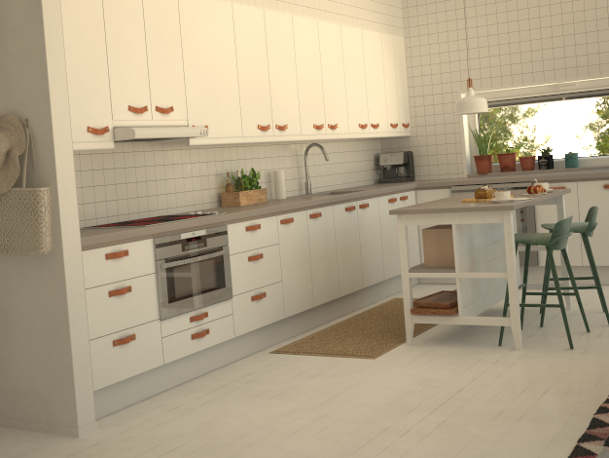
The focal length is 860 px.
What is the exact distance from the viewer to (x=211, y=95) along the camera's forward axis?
556 cm

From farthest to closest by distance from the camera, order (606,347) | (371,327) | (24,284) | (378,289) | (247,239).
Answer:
(378,289) → (371,327) → (247,239) → (606,347) → (24,284)

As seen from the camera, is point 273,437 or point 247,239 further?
point 247,239

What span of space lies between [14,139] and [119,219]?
128cm

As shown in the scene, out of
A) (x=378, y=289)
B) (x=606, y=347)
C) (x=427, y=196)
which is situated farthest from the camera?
(x=427, y=196)

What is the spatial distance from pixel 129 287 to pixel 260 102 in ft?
6.74

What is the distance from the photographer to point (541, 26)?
7693 mm

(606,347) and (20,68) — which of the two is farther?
(606,347)

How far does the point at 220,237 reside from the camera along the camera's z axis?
5.20 meters

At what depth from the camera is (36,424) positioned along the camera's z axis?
425 cm

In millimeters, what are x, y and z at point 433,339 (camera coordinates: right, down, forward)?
(831, 711, 5653)

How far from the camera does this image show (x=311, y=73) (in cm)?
673

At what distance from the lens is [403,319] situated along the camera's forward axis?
6375mm

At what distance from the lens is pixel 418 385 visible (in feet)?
15.1

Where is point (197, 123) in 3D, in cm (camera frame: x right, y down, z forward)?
(-68, -67, 543)

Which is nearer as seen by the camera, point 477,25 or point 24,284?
point 24,284

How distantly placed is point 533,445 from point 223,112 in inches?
120

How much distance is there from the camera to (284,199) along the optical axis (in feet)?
21.8

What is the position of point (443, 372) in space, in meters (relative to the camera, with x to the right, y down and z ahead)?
(0.76, 0.79, 4.82)

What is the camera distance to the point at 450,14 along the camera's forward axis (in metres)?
8.08

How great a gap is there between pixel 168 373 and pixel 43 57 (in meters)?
1.90

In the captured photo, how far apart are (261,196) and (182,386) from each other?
1.83 meters

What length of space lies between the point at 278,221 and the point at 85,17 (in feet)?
6.36
